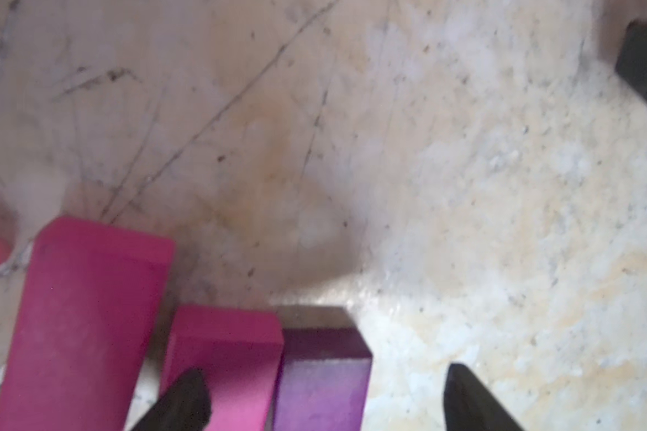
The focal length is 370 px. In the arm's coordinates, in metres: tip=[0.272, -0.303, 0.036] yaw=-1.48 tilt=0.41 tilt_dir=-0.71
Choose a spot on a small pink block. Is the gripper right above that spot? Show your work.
Small pink block: pixel (229, 363)
Spot straight below the gripper: (307, 350)
Gap right in the image ≈ -0.023 m
Gap up in the image ≈ 0.003 m
Image right, in the arm's axes = (cos(yaw), sin(yaw)) = (cos(-1.48), sin(-1.48)) = (0.091, -0.996)
Image up, in the arm's axes = (-sin(yaw), cos(yaw)) = (0.996, 0.091)
Move = gap right * image right + gap up * image up = -0.023 * (0.091, -0.996) + 0.003 * (0.996, 0.091) = (0.001, 0.023) m
Goal = tip + move = (0.272, -0.303) + (0.001, 0.023) = (0.273, -0.280) m
Length of the move = sqrt(0.001^2 + 0.023^2) = 0.023 m
Lined up (within 0.02 m)? 0.023 >= 0.02, so no
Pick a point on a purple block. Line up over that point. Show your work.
Purple block: pixel (315, 420)
Spot straight below the gripper: (307, 350)
Gap right in the image ≈ 0.001 m
Gap up in the image ≈ -0.021 m
Image right, in the arm's axes = (cos(yaw), sin(yaw)) = (cos(-1.48), sin(-1.48)) = (0.091, -0.996)
Image up, in the arm's axes = (-sin(yaw), cos(yaw)) = (0.996, 0.091)
Move = gap right * image right + gap up * image up = 0.001 * (0.091, -0.996) + (-0.021) * (0.996, 0.091) = (-0.021, -0.003) m
Goal = tip + move = (0.272, -0.303) + (-0.021, -0.003) = (0.251, -0.306) m
Length of the move = sqrt((-0.021)^2 + (-0.003)^2) = 0.021 m
Lined up already (within 0.02 m)? 0.021 >= 0.02, so no
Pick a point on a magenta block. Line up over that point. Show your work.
Magenta block: pixel (73, 351)
Spot straight below the gripper: (307, 350)
Gap right in the image ≈ -0.058 m
Gap up in the image ≈ 0.013 m
Image right, in the arm's axes = (cos(yaw), sin(yaw)) = (cos(-1.48), sin(-1.48)) = (0.091, -0.996)
Image up, in the arm's axes = (-sin(yaw), cos(yaw)) = (0.996, 0.091)
Move = gap right * image right + gap up * image up = -0.058 * (0.091, -0.996) + 0.013 * (0.996, 0.091) = (0.008, 0.059) m
Goal = tip + move = (0.272, -0.303) + (0.008, 0.059) = (0.280, -0.244) m
Length of the move = sqrt(0.008^2 + 0.059^2) = 0.060 m
Lined up already (within 0.02 m)? 0.060 >= 0.02, so no
